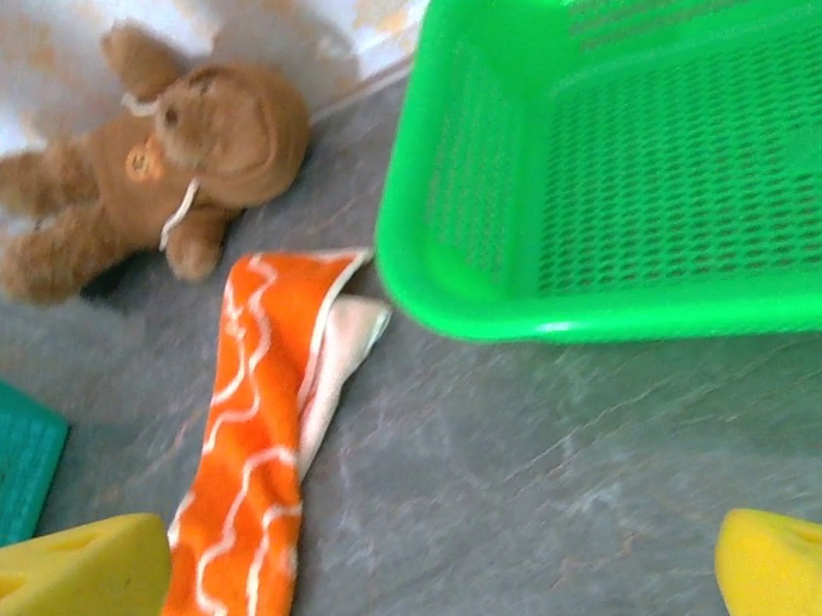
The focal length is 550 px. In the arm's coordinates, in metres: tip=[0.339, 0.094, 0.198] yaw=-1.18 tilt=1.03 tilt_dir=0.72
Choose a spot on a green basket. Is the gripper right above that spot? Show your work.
Green basket: pixel (619, 168)
Spot straight below the gripper: (641, 590)
Offset right in the picture ≈ 0.027 m (measured in the arm's xy plane; from this camera angle, the point appears left of the landing spot)
Offset up in the picture ≈ 0.223 m
Picture right, in the arm's axes = (cos(yaw), sin(yaw)) = (cos(-1.18), sin(-1.18)) = (0.381, -0.925)
Picture up, in the arm's axes = (-sin(yaw), cos(yaw)) = (0.925, 0.381)
Move = offset right · picture right + offset up · picture up = 0.027 · (0.381, -0.925) + 0.223 · (0.925, 0.381) = (0.217, 0.060) m
New position = tip + move = (0.339, 0.094) + (0.217, 0.060) = (0.556, 0.154) m
Distance to move = √(0.217² + 0.060²) = 0.225 m
Lined up (within 0.02 m)? 0.225 ≥ 0.02, so no
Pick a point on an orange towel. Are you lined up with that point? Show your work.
Orange towel: pixel (296, 336)
Spot straight below the gripper: (641, 590)
Offset right in the picture ≈ -0.186 m
Offset up in the picture ≈ 0.155 m
Picture right, in the arm's axes = (cos(yaw), sin(yaw)) = (cos(-1.18), sin(-1.18)) = (0.381, -0.925)
Picture up, in the arm's axes = (-sin(yaw), cos(yaw)) = (0.925, 0.381)
Move = offset right · picture right + offset up · picture up = -0.186 · (0.381, -0.925) + 0.155 · (0.925, 0.381) = (0.073, 0.231) m
New position = tip + move = (0.339, 0.094) + (0.073, 0.231) = (0.412, 0.325) m
Distance to move = √(0.073² + 0.231²) = 0.242 m
Lined up (within 0.02 m)? 0.242 ≥ 0.02, so no
